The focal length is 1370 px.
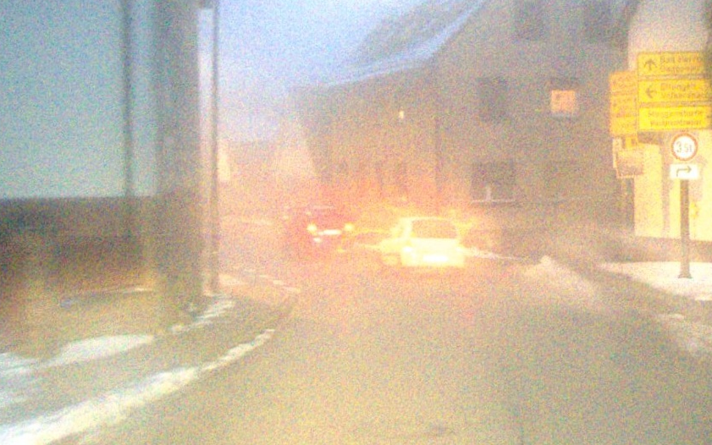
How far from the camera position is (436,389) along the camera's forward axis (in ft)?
39.2

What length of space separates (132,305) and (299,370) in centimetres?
259

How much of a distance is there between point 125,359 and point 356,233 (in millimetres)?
32120

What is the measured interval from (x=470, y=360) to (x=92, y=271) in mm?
4286

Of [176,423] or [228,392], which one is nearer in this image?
[176,423]

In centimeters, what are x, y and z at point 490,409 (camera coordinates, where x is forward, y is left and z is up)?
(1105, -109, -144)

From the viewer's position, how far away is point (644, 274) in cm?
2984

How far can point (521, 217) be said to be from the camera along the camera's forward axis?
5048cm

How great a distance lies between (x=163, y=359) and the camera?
13628 millimetres

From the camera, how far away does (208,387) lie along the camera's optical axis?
11.7m

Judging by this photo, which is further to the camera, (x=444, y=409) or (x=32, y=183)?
(x=32, y=183)

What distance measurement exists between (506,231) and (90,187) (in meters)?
36.0

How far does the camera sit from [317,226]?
4485 cm

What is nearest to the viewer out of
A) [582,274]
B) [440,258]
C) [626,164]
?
[582,274]

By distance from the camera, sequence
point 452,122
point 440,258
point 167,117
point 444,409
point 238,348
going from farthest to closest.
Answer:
point 452,122, point 440,258, point 167,117, point 238,348, point 444,409

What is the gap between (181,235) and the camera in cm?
1842

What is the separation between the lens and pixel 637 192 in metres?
34.4

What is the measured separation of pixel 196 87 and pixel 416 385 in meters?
11.8

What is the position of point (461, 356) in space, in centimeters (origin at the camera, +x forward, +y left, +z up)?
(1468, -114, -138)

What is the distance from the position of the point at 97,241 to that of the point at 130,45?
2.13m

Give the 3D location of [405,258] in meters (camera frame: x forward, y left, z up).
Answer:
(32.50, -1.18, -0.82)

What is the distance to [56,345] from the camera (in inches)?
515

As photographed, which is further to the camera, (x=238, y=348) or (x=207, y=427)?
(x=238, y=348)
